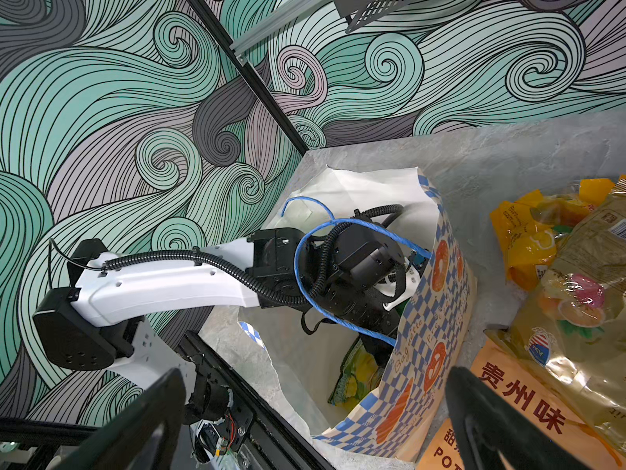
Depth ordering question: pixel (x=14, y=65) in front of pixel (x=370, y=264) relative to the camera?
Nope
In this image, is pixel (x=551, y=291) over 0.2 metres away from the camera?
Yep
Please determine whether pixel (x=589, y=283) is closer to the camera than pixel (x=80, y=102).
Yep
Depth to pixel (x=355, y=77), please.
Around 0.702 metres
